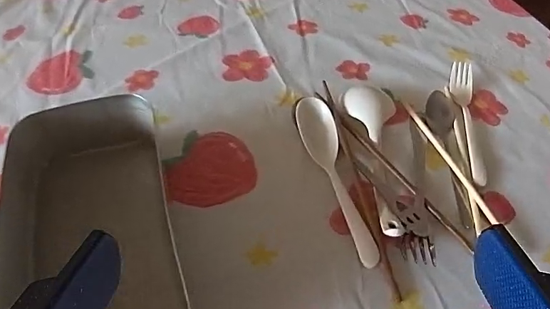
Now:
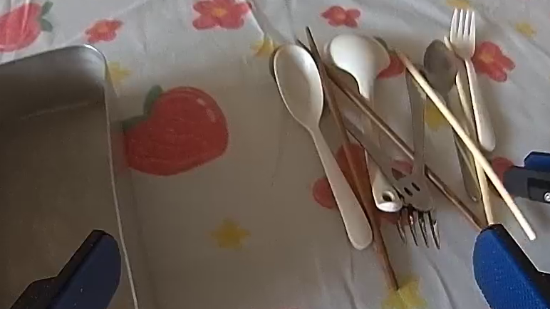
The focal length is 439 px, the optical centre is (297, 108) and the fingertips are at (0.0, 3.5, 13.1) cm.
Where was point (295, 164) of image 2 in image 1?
[314, 198]
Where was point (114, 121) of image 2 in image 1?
[161, 161]
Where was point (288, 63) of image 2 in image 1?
[308, 112]
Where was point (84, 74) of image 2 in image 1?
[133, 119]
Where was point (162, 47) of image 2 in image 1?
[196, 96]
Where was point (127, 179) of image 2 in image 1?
[171, 209]
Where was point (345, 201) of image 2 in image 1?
[357, 228]
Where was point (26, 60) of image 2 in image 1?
[78, 105]
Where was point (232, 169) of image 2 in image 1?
[261, 202]
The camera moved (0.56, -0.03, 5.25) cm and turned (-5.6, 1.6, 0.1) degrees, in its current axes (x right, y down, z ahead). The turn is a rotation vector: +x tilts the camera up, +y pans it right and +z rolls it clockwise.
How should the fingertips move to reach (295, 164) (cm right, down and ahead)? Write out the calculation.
In image 1: (314, 198)
Lens distortion: too large to triangulate
Depth by eye ≈ 28.1 cm
Right of the camera = (x − centre x) × depth / focal length = (295 − 297) × 28.1 / 439 = -0.1 cm
Down from the camera = (y − centre y) × depth / focal length = (164 − 108) × 28.1 / 439 = 3.6 cm
Offset = (right, down, depth) − fingertips = (-0.1, 3.6, 28.1) − (0.0, 3.5, 13.1) = (-0.1, 0.1, 15.0) cm
Between the fingers? no
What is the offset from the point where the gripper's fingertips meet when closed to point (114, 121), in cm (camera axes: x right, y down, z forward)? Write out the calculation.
In image 1: (161, 161)
Lens distortion: too large to triangulate
Depth by eye ≈ 24.6 cm
Right of the camera ≈ -10.9 cm
Down from the camera ≈ 0.7 cm
Offset = (right, down, depth) − fingertips = (-10.9, 0.7, 24.6) − (0.0, 3.5, 13.1) = (-10.9, -2.8, 11.5) cm
Between the fingers? no
